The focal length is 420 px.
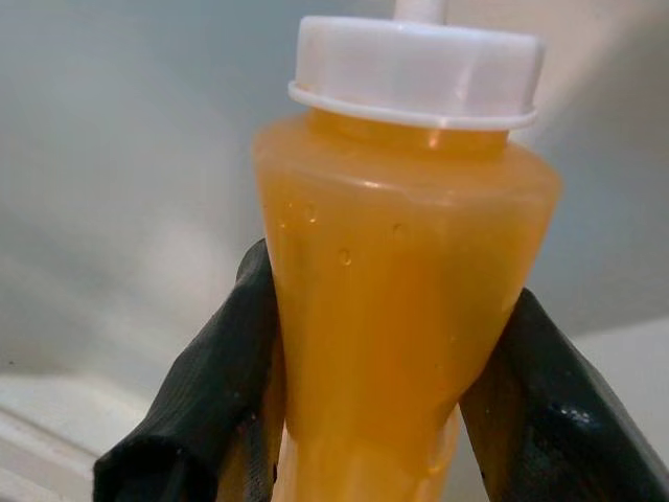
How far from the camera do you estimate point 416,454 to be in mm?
72

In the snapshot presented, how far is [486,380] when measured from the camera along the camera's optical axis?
2.62 inches

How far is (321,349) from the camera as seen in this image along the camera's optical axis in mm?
64

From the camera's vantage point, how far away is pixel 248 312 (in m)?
0.06

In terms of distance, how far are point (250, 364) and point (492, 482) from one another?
4.1 centimetres

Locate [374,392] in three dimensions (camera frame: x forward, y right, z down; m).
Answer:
(0.065, 0.006, 0.022)

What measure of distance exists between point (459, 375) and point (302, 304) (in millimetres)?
26

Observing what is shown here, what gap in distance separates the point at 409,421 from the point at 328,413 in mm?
13

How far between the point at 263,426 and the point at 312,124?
4.5 cm

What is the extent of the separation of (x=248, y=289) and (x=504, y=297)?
0.04 metres

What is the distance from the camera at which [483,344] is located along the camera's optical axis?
0.06 metres

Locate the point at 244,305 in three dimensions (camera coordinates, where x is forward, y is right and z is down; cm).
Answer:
(6.5, -1.4, 0.9)

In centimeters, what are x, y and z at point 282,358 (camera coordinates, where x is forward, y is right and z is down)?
(6.8, -0.8, 1.8)

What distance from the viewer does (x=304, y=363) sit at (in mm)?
67

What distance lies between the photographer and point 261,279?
0.07 meters

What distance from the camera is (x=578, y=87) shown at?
84 mm

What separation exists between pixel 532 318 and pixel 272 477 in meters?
0.05

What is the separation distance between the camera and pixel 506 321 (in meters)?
0.07
